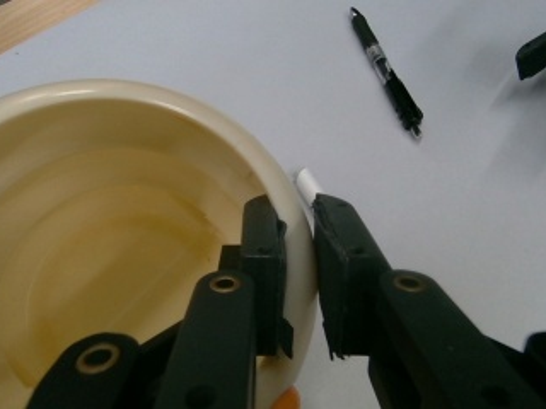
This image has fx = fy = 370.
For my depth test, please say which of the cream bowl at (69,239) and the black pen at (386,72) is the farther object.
The black pen.
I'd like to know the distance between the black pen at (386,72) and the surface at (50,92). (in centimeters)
25.0 centimeters.
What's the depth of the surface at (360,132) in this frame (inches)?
10.6 inches.
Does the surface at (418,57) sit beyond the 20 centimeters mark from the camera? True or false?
True.
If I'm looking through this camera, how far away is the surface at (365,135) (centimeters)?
26.7 centimeters.
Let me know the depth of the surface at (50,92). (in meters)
0.101 meters.
